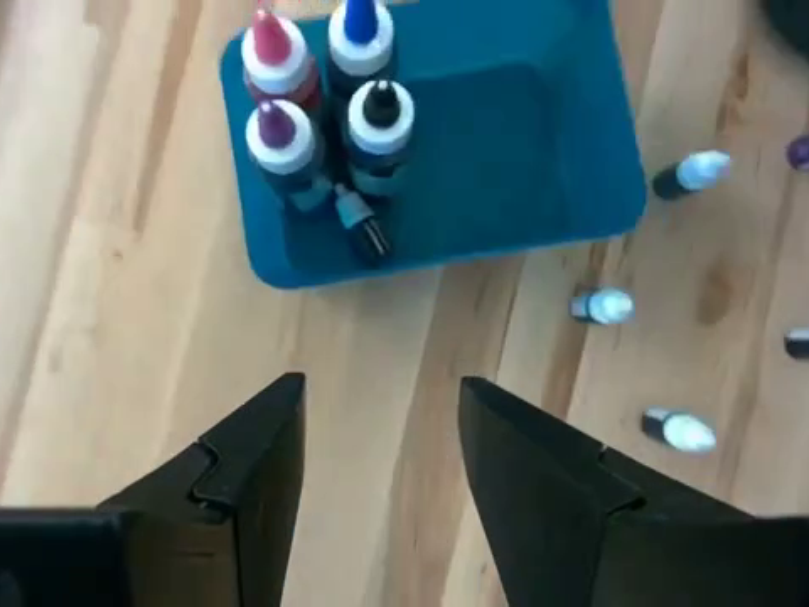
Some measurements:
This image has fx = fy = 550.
- Fingers up or down in cam image for the white cap at <703, 167>: Up
- forward gripper travel left to the white cap at <703, 167>: 18 cm
- the teal box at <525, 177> distance from fingertips: 24 cm
- claw tip to the dark food coloring bottle at <283, 142> distance: 15 cm
- the white cap at <703, 167> left-right relation to gripper: Right
